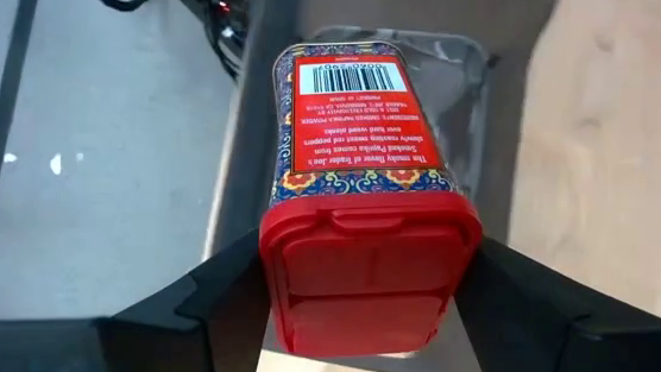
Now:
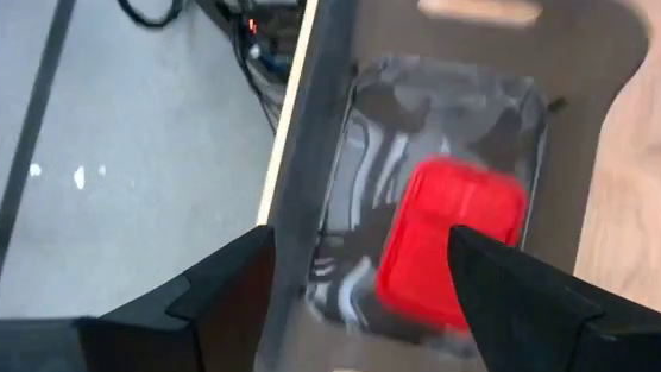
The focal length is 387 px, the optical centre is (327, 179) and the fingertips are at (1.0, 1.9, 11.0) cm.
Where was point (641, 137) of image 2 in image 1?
[574, 110]
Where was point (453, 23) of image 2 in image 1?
out of view
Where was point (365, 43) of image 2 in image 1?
[312, 12]
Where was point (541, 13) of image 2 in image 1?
out of view
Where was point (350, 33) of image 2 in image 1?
[296, 4]
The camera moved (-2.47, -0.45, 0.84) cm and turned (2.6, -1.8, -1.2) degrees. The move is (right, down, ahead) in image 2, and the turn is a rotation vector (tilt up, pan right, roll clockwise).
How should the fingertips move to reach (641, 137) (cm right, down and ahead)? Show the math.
Same point in image 1: (574, 110)
Lens distortion: small
With the camera's turn undone = (574, 110) rotated by (-2.6, 1.8, 1.2) degrees = (591, 132)
Parallax in x = 591 - 641 = -50 px
Pixels from centre = 591 - 327 = 264 px
Depth = (focal length * move right - pixels from centre * move ahead) / parallax = (387 * (-2.47) - 264 * 0.84) / (-50) = (-955.89 - 221.76) / (-50) = -1177.65 / (-50) = 23.6 cm
Right of the camera ~ 19.5 cm
Down from the camera ~ -2.6 cm
Offset = (right, down, depth) - fingertips = (19.5, -2.6, 23.6) - (1.0, 1.9, 11.0) = (18.5, -4.5, 12.6) cm
Between the fingers? no
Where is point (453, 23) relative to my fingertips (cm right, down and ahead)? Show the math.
Same point in image 1: out of view, so can't triangulate
Estimated depth ~ 21.5 cm
Right of the camera ~ 7.1 cm
Down from the camera ~ -8.8 cm
Offset = (right, down, depth) - fingertips = (7.1, -8.8, 21.5) - (1.0, 1.9, 11.0) = (6.1, -10.7, 10.5) cm
Between the fingers? no
